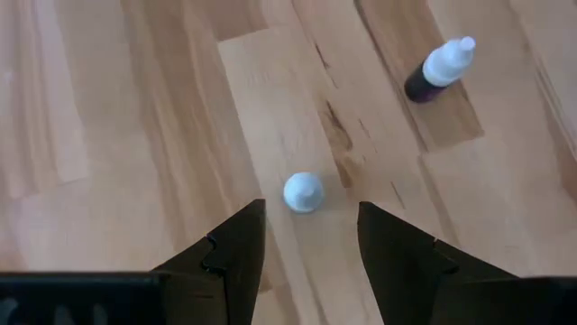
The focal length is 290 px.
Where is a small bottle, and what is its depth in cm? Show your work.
Location: (304, 191)
Edge pixels: (303, 171), (303, 212)
Span in pixels = 212 - 171 = 41 px
Real span: about 1.9 cm
Distance from the camera = focal length * real span / span in pixels = 290 * 1.9 / 41 = 13.4 cm
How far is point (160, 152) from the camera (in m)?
0.165
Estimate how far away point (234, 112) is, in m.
0.168
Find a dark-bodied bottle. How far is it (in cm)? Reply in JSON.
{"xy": [437, 72], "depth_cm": 13.9}
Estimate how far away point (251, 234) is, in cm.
8.3
